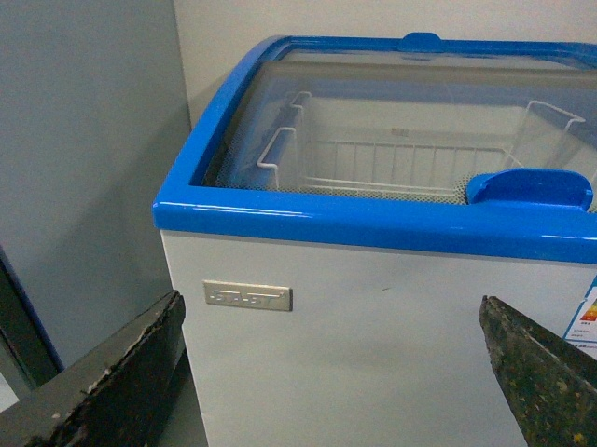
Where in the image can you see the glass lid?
(392, 103)

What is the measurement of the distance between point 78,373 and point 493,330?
93 mm

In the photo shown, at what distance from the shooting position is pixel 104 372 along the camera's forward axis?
2.67 inches

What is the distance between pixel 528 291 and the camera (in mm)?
259

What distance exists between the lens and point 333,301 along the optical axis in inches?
11.10

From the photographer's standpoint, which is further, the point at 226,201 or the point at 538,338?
the point at 226,201

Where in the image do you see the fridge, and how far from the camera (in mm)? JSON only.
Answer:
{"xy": [373, 219], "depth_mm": 243}

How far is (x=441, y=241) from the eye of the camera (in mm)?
243

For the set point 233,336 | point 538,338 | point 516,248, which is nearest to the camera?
point 538,338

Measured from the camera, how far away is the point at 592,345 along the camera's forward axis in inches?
10.98

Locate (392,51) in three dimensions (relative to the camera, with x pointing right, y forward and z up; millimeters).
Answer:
(167, 655, 314)

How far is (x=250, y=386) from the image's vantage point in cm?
34.6

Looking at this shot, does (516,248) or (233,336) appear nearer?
(516,248)

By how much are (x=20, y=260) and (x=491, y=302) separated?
512mm

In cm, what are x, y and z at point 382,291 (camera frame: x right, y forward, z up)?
(6.2, 27.1, -4.5)

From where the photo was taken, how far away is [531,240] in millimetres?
236

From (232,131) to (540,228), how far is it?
0.903 feet

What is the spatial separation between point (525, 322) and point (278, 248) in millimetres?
192

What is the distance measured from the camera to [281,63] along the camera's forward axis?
0.53 metres
